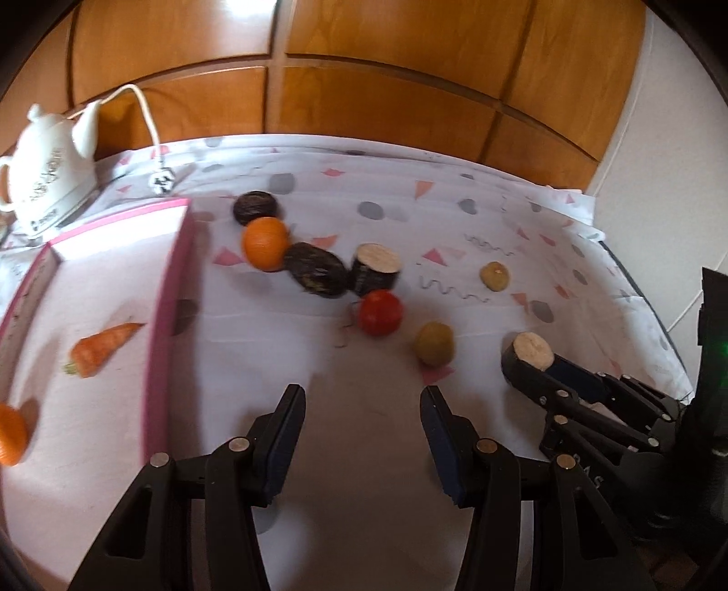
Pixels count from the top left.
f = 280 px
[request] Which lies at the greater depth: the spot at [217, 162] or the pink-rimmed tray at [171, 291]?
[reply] My answer is the spot at [217, 162].
